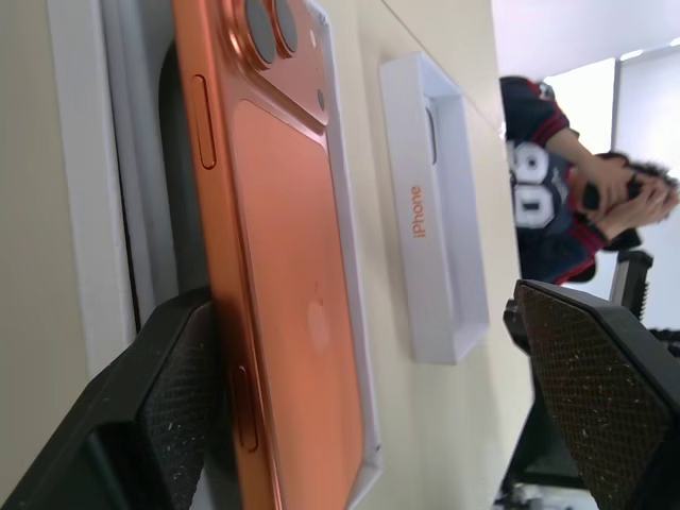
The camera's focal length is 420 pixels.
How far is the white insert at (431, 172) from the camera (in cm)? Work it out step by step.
Physical size ~ 19.0 cm
Endpoints: (418, 54), (454, 364)
Size in the image = sqrt((454 - 418)**2 + (364 - 54)**2) = 312 px
Distance from the camera = focal length * physical size / size in the image = 420 * 19.0 / 312 = 25.6 cm
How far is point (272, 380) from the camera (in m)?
0.085
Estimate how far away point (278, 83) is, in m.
0.106
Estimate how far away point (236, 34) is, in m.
0.086
